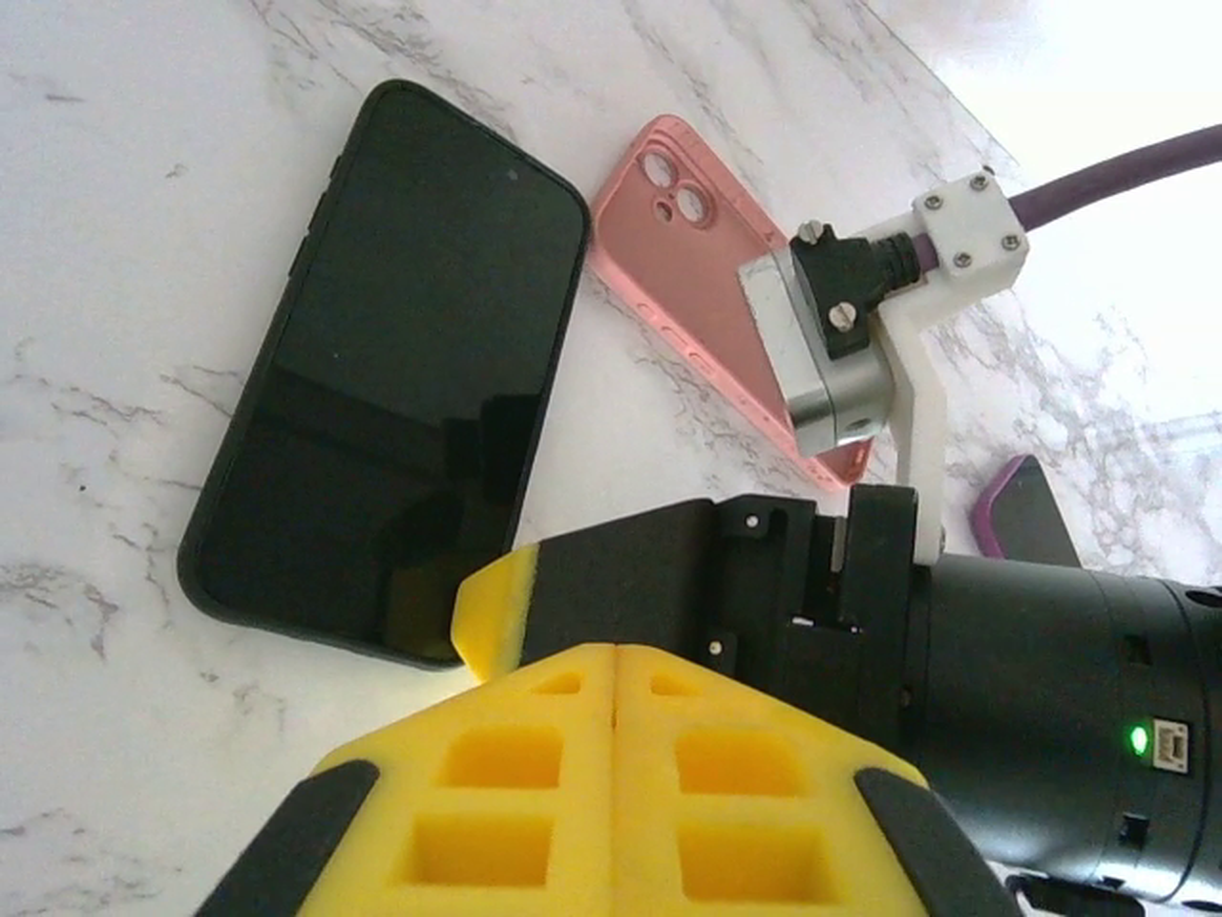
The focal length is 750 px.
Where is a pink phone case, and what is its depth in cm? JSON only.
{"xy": [697, 239], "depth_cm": 27.8}
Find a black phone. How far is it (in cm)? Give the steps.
Pixel: (392, 373)
Edges: (268, 331), (537, 439)
Apparent span = √((537 - 268)² + (439 - 331)²) = 290 px
Real span ≈ 7.3 cm
Distance from the camera = focal length × real span / apparent span = 750 × 7.3 / 290 = 18.9 cm
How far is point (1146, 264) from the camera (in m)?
0.562
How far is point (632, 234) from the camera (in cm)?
25.9
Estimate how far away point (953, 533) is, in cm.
34.7
